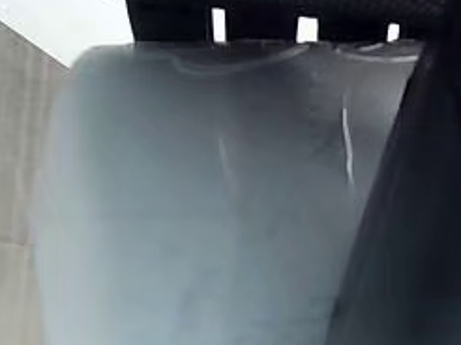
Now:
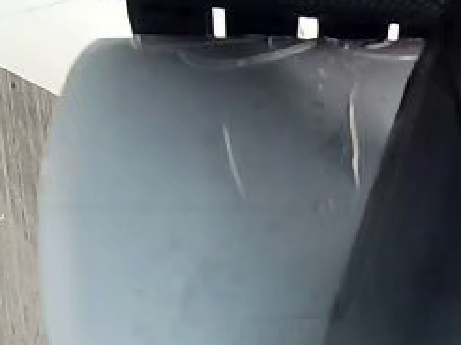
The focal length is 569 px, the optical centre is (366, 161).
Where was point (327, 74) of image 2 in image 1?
moved
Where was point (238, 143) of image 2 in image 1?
moved
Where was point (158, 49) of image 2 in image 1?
on the gripper
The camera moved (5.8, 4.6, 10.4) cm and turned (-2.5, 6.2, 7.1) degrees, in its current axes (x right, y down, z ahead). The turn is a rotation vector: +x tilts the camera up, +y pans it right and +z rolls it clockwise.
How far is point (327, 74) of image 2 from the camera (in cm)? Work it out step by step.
Same point in image 1: it moved, so can't triangulate
Depth by eye ≈ 9.8 cm
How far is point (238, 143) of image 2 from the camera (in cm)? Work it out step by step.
Same point in image 1: it moved, so can't triangulate
Depth by eye ≈ 9.4 cm
